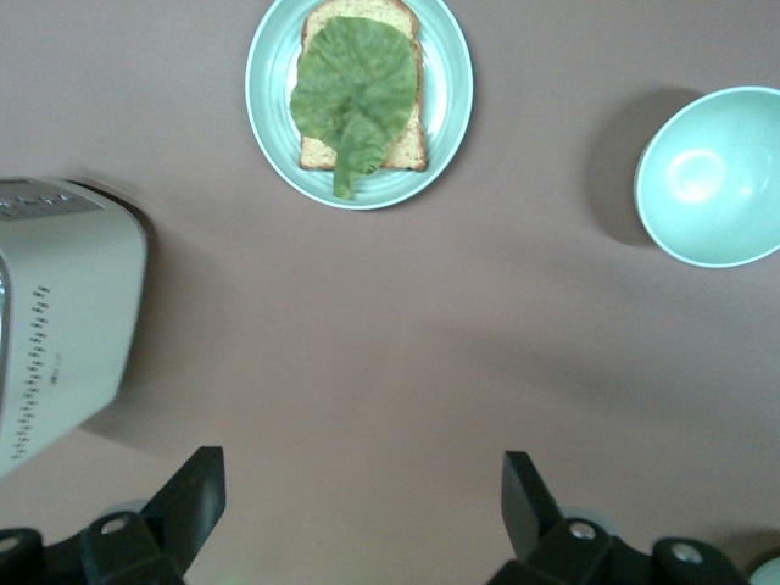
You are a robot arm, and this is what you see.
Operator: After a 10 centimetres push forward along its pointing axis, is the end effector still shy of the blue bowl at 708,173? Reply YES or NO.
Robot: YES
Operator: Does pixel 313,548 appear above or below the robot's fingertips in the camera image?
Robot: below
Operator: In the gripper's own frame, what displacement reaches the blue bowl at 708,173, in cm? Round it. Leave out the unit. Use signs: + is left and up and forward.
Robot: -28, 15, 25
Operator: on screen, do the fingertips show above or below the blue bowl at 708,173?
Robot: below
